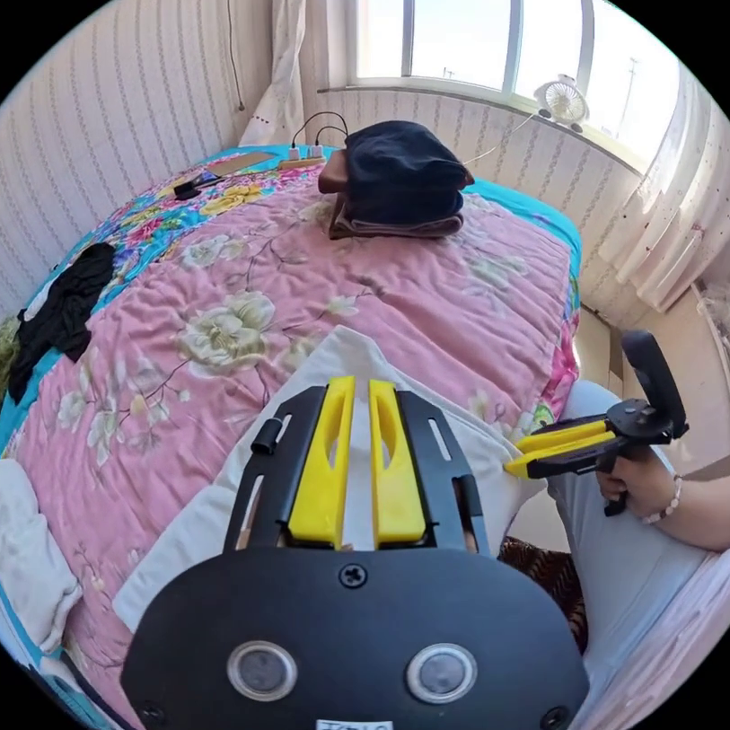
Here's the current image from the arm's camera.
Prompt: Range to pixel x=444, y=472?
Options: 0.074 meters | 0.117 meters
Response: 0.074 meters

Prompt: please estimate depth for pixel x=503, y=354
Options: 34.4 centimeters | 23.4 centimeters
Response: 34.4 centimeters

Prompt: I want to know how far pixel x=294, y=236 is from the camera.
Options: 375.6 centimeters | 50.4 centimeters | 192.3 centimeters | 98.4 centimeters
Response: 50.4 centimeters

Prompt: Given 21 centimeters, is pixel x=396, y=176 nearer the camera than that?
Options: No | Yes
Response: No

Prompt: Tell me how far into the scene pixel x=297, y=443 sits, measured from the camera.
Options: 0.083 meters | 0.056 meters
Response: 0.083 meters

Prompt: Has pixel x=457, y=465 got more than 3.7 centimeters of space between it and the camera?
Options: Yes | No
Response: Yes

